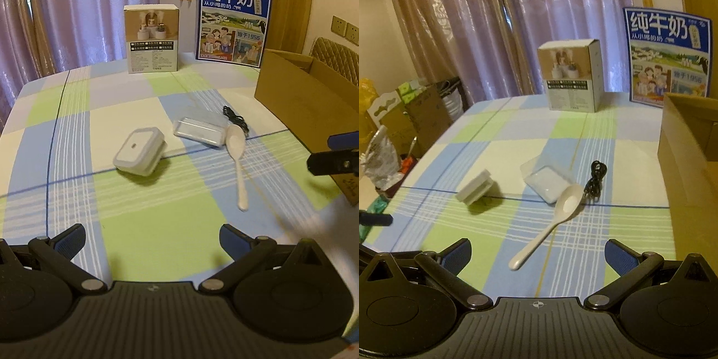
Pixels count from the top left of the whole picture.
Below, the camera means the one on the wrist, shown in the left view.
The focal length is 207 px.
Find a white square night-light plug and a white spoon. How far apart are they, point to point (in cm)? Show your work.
White square night-light plug: pixel (139, 150), depth: about 25.0 cm
White spoon: pixel (238, 154), depth: about 30.5 cm
Gap across the image: about 14.8 cm
Depth gap = 30.5 - 25.0 = 5.5 cm
Straight-line distance = sqrt(gap across the image^2 + depth gap^2) = sqrt(14.8^2 + 5.5^2) = 15.8 cm
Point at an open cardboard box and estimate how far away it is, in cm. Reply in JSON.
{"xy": [303, 102], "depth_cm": 29.0}
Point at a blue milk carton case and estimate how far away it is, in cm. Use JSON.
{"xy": [233, 30], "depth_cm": 47.4}
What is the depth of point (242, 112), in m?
0.383
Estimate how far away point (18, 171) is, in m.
0.286
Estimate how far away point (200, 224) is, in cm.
23.5
